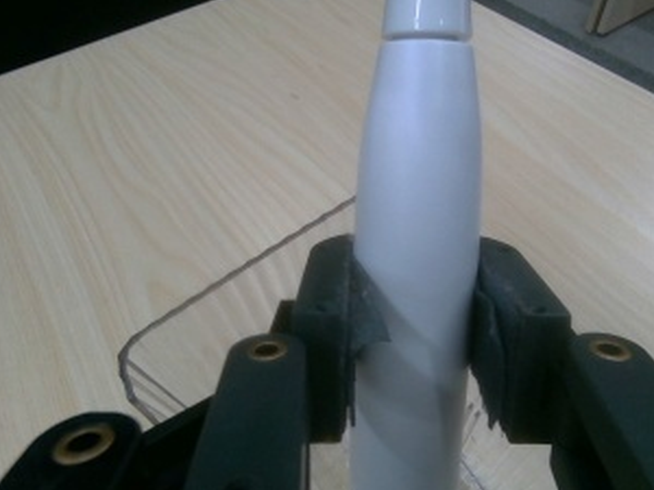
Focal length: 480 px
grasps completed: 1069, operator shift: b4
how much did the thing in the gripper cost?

i can't tell its price from a photo.

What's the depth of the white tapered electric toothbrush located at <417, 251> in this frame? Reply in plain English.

The depth of the white tapered electric toothbrush located at <417, 251> is 0.085 m.

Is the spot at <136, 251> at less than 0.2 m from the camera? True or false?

False.

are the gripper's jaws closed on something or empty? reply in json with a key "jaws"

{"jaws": "closed on something"}

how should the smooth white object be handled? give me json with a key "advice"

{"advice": "hold it firmly but gently around the middle, since the glossy surface could slip"}

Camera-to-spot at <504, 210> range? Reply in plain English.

Measured from the camera, the spot at <504, 210> is 0.272 m away.

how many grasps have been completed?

1069 grasps

